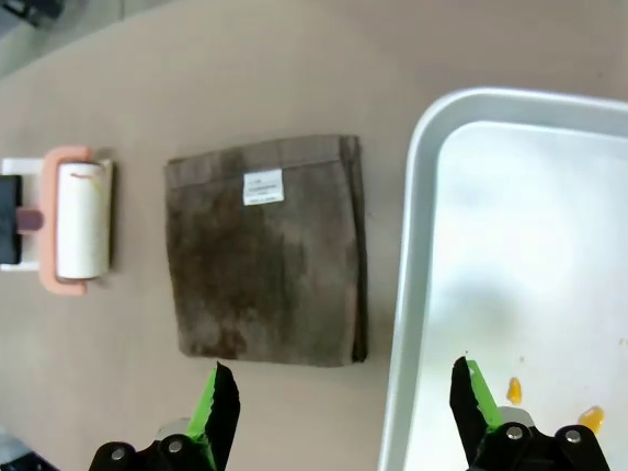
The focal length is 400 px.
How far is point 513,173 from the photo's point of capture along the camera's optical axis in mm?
236

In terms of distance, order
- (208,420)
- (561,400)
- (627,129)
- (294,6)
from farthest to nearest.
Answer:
1. (294,6)
2. (561,400)
3. (627,129)
4. (208,420)

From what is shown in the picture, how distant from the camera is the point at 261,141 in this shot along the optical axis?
0.300 m

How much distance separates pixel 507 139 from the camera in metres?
0.235

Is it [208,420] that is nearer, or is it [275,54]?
[208,420]

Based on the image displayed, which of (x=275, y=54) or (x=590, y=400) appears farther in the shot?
(x=275, y=54)

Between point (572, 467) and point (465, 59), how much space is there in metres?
0.255

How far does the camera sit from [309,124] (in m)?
0.286

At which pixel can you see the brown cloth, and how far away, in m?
[267, 250], 0.287 m

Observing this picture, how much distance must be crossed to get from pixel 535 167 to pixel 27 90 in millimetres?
601

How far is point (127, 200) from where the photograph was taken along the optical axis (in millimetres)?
352

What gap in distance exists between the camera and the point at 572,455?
7.0cm

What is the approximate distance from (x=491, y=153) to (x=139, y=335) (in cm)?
33.8

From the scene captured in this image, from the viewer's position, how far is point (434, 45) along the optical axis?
0.831 ft

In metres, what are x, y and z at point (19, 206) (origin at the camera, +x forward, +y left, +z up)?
(0.301, 0.275, 0.030)

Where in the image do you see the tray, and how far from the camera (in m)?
[525, 256], 0.234 m

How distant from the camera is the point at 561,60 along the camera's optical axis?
22.1cm

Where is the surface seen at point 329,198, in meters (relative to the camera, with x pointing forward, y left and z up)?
(0.269, -0.010, 0.025)

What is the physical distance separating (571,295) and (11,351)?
2.240ft
